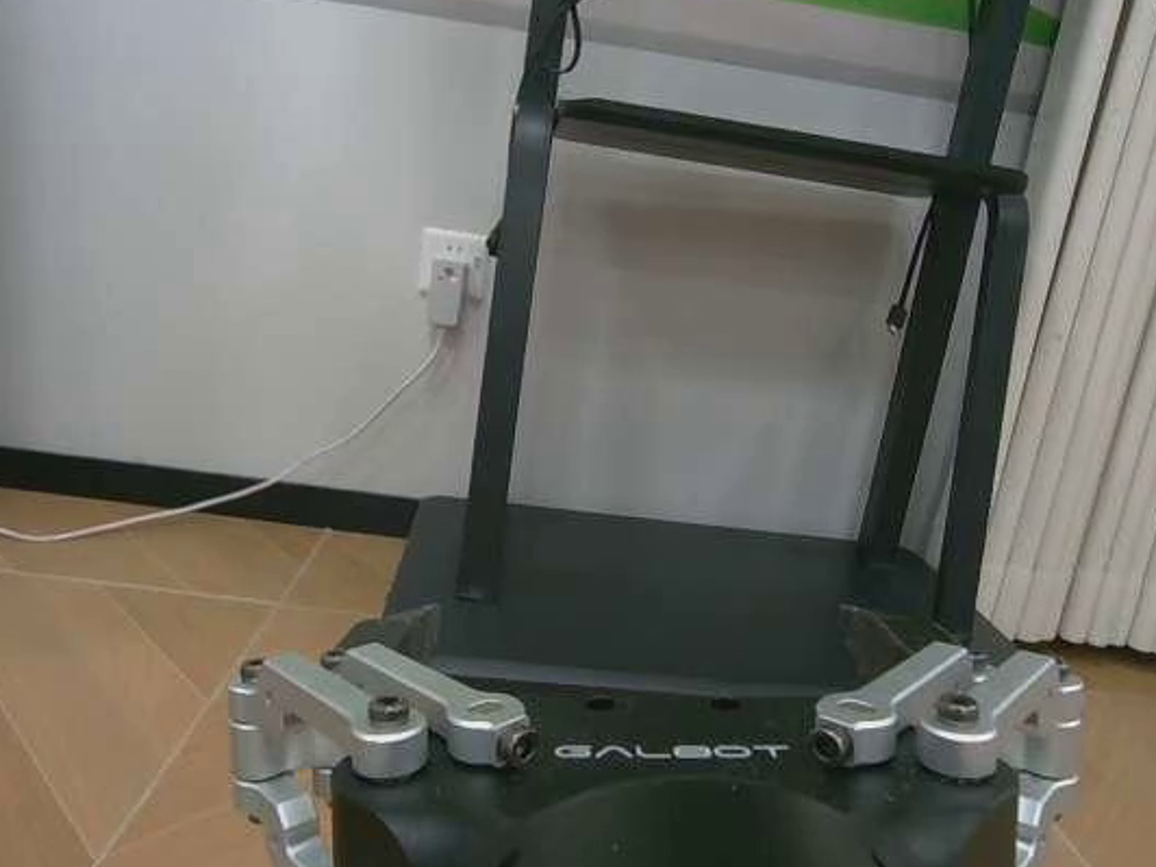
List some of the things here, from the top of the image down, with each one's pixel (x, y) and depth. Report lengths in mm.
1. white wall socket: [437, 244]; 1118 mm
2. white power adapter: [448, 277]; 1102 mm

